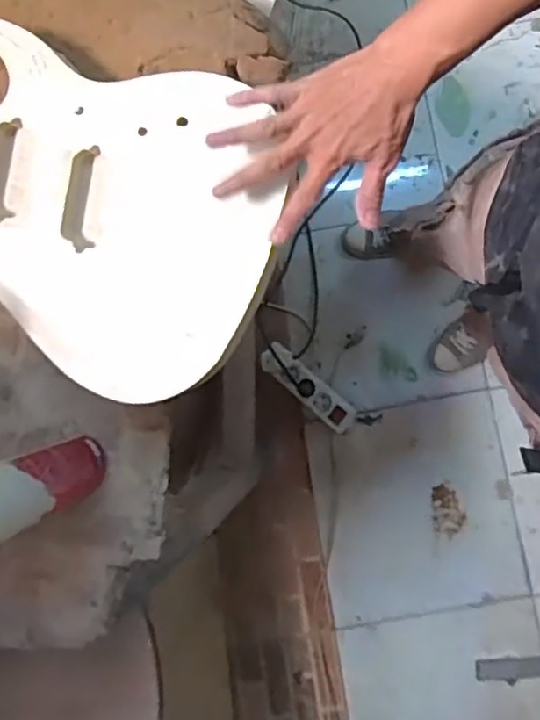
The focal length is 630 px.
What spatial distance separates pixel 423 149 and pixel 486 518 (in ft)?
2.54

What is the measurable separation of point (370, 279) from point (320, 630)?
70.1 centimetres

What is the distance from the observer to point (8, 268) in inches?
23.34

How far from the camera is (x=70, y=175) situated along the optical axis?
579mm

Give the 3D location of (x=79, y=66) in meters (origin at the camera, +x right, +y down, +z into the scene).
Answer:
(-0.194, -0.303, 0.617)

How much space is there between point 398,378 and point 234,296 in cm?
86.7

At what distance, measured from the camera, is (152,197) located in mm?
573

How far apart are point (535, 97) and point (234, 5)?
94.7cm

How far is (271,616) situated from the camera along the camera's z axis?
57.71 inches

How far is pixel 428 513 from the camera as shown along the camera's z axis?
1.39 meters

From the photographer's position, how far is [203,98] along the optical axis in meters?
0.55

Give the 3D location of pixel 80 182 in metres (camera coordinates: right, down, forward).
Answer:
(-0.170, -0.169, 0.579)

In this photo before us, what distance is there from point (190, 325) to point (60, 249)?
13.5 cm

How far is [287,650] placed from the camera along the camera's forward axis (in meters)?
1.48

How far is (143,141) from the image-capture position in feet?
1.84

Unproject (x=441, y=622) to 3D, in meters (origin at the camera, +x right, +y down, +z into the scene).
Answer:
(0.352, 0.479, 1.405)

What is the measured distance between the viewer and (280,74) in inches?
22.67

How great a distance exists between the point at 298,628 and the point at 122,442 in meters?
0.86
